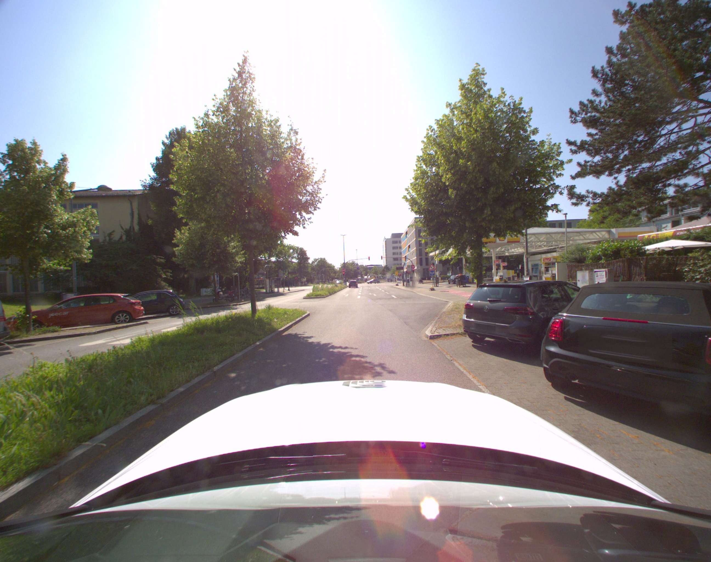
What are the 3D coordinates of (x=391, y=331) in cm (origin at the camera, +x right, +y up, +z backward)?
(91, -150, -786)

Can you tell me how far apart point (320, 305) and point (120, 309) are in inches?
363

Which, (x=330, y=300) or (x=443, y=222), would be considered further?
(x=330, y=300)

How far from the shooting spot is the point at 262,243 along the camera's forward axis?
31.8 ft

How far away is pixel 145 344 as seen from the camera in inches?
222

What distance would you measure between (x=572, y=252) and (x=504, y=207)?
14.8m

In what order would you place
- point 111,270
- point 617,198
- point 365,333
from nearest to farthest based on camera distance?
point 365,333 < point 617,198 < point 111,270

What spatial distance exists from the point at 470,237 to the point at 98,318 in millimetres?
15148

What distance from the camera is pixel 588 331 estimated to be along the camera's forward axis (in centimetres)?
310

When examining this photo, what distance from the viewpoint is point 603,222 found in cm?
1152

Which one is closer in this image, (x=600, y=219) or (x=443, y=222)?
(x=443, y=222)

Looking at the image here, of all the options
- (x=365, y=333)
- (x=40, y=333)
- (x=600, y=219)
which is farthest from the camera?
(x=600, y=219)

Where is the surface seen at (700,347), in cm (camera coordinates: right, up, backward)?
(315, -62, -247)

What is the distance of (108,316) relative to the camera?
11.3m

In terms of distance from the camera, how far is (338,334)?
24.6 ft

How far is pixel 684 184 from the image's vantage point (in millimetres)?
8658

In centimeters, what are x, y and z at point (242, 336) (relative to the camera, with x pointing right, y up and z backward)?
(-295, -141, -667)

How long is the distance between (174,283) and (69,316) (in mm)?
26736

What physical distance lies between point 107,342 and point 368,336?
7.73 metres

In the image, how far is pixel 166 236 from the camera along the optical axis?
31127mm

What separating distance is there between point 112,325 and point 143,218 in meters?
28.8

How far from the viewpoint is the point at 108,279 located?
26783mm
